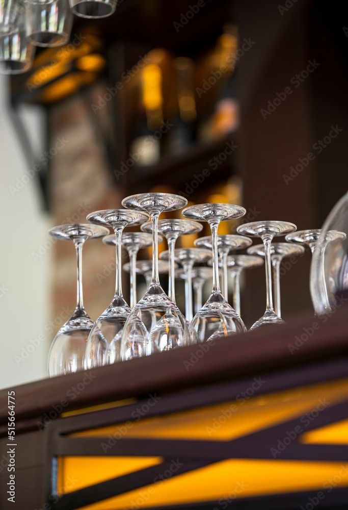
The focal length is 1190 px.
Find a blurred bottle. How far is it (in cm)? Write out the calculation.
Location: (221, 88)
Edges: (216, 138), (229, 24)
Size in the image = √((229 - 216)² + (138 - 24)²) = 115 px
True size ≈ 26.1 cm
Distance from the camera = focal length × true size / size in the image = 1190 × 26.1 / 115 = 270.1 cm
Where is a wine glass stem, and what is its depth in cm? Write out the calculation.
Location: (155, 247)
Edges: (155, 210), (155, 284)
Size in the image = 284 - 210 = 74 px
True size ≈ 8.7 cm
Distance from the camera = focal length × true size / size in the image = 1190 × 8.7 / 74 = 139.9 cm
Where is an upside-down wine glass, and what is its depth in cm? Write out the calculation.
Location: (155, 295)
Edges: (149, 354), (156, 194)
Size in the image = √((156 - 149)² + (354 - 194)²) = 160 px
True size ≈ 18.7 cm
Distance from the camera = focal length × true size / size in the image = 1190 × 18.7 / 160 = 139.1 cm
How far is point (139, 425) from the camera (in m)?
1.243
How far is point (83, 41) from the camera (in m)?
2.799
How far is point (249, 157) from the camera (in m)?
2.393
